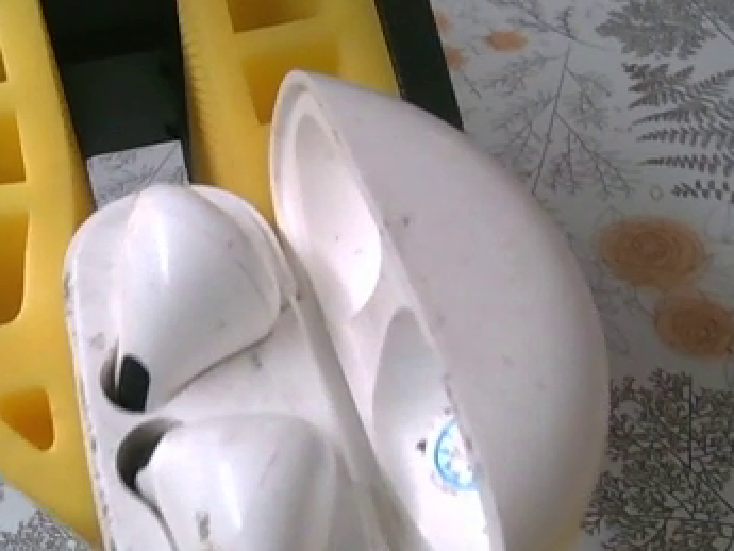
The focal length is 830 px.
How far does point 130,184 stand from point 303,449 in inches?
14.72

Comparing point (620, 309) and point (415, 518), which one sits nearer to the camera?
point (415, 518)

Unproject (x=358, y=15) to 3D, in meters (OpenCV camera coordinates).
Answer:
(-0.001, -0.027, 0.089)

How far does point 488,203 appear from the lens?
6.1cm

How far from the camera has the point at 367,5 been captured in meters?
0.089

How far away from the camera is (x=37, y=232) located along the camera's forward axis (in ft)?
0.254

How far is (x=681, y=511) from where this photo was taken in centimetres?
26.4

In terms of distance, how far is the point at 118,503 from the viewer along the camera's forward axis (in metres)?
0.062

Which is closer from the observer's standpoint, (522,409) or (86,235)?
(522,409)

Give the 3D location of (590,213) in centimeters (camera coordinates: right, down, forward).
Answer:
(9.3, -2.6, 36.3)

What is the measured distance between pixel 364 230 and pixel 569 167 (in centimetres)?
33.7

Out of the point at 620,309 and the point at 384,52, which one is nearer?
the point at 384,52

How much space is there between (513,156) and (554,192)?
3.2 cm

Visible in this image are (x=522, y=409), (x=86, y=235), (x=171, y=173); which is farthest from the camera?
(x=171, y=173)

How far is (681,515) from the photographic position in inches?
10.34

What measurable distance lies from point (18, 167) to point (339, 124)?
0.039 meters

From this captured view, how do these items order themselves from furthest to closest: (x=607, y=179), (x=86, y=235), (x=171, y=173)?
(x=171, y=173), (x=607, y=179), (x=86, y=235)

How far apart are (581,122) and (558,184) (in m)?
0.048

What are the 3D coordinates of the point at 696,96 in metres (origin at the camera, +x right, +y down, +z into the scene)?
(0.155, -0.085, 0.416)

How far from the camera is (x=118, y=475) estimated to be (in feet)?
0.206

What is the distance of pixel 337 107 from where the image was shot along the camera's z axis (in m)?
0.066

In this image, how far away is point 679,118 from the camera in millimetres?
405

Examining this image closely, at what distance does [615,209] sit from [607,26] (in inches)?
6.00
